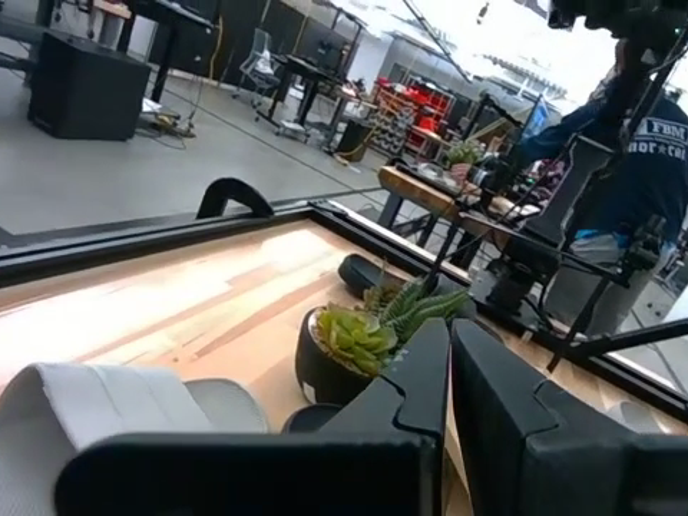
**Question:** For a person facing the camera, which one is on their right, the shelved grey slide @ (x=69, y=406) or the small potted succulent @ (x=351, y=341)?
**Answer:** the shelved grey slide

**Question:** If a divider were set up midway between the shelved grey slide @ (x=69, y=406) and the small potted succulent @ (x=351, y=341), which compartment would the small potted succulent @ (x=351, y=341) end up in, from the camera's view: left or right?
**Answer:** right

